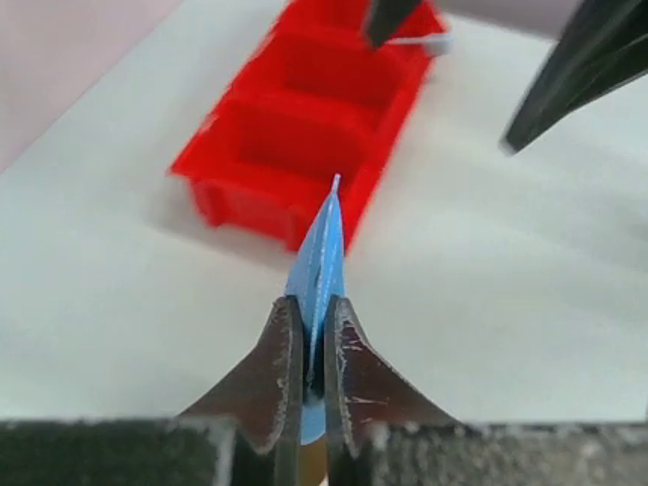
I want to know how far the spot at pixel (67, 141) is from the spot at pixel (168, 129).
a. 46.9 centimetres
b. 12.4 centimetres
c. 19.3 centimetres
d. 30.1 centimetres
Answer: b.
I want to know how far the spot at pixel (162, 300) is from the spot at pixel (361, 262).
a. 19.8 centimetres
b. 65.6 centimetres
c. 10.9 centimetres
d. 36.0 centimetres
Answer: a.
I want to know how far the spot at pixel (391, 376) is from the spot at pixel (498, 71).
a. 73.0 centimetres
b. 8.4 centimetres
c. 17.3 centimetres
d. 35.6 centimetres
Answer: a.
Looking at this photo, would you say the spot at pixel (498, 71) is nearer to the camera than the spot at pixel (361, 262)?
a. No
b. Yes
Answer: a.
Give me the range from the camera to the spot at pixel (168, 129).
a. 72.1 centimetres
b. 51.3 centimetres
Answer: a.
